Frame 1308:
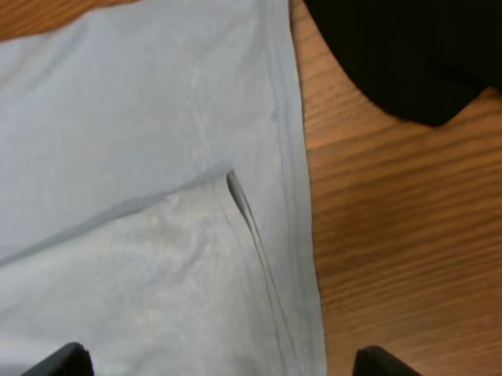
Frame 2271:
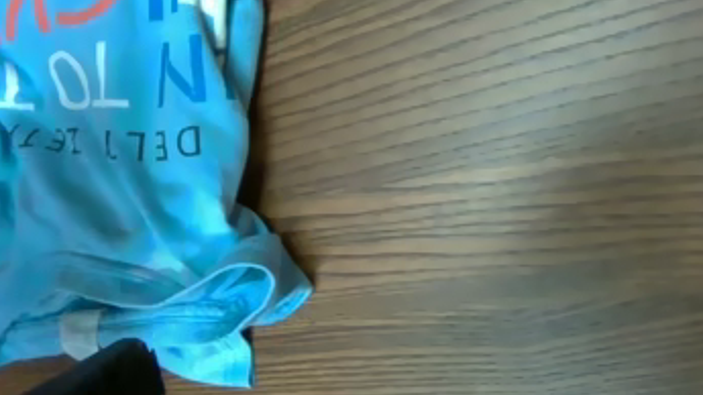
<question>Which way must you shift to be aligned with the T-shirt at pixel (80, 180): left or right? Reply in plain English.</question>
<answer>Left for the T-shirt at pixel (80, 180).</answer>
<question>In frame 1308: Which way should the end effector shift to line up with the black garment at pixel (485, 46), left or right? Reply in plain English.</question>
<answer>My answer: right.</answer>
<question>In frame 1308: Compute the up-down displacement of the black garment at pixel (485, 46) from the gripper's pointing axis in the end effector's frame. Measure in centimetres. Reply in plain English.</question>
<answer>Approximately 6.0 cm up.</answer>
